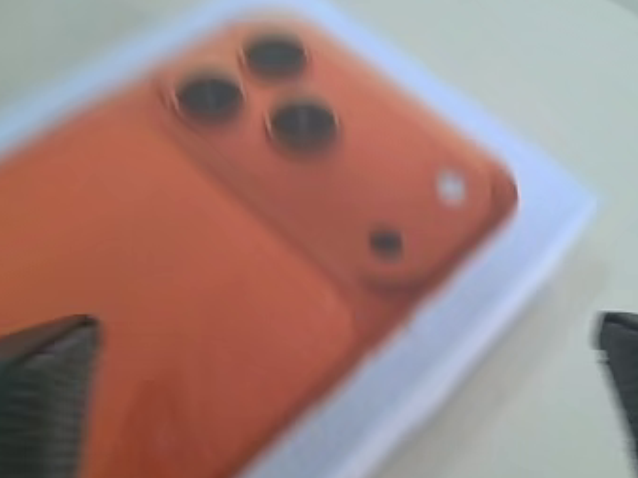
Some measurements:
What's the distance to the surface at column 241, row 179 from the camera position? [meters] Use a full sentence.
The estimated depth of the surface at column 241, row 179 from the camera is 0.150 meters.
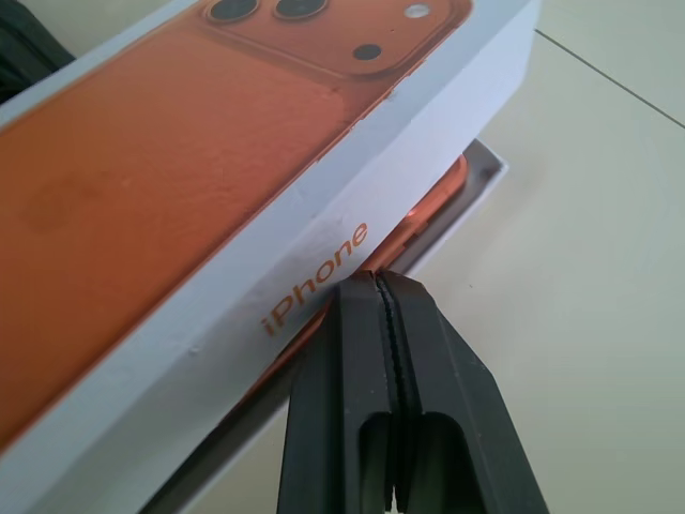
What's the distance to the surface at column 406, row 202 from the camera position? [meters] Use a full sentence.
The estimated depth of the surface at column 406, row 202 from the camera is 0.101 meters.
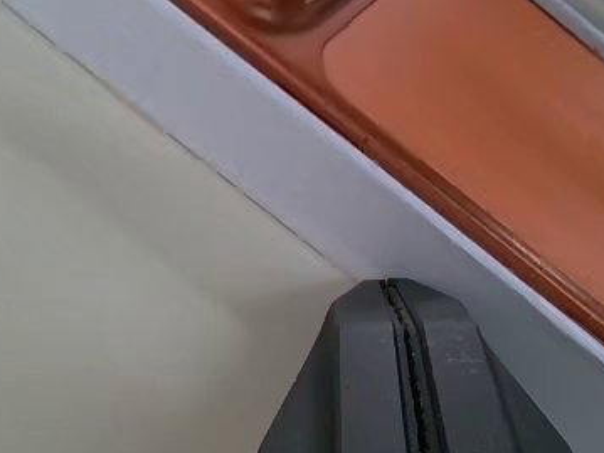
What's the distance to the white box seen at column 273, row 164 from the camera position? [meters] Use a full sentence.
The estimated depth of the white box seen at column 273, row 164 from the camera is 0.100 meters.
